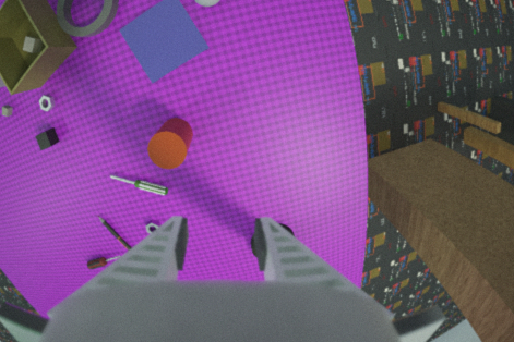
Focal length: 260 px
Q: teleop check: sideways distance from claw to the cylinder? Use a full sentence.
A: The left/right displacement of the cylinder relative to the tool tip is 6.7 cm to the left.
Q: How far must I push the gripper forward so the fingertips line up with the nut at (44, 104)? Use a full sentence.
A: To be level with the nut at (44, 104), the gripper must still advance 30.3 cm.
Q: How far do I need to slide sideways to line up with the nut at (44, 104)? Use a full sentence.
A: Centering the tool tip on the nut at (44, 104) calls for a sideways translation of 32.1 cm to the left.
